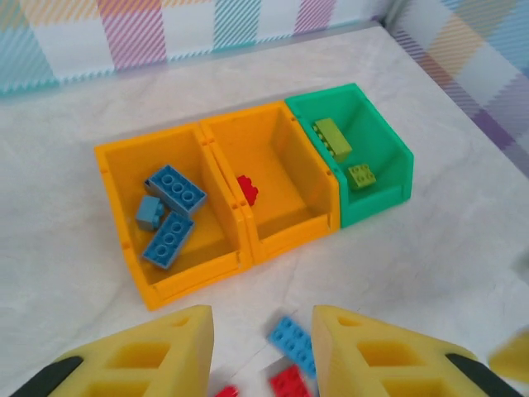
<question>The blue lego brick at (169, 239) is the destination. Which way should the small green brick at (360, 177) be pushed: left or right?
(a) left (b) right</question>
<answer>a</answer>
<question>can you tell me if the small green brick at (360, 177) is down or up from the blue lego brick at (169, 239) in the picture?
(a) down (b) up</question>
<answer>b</answer>
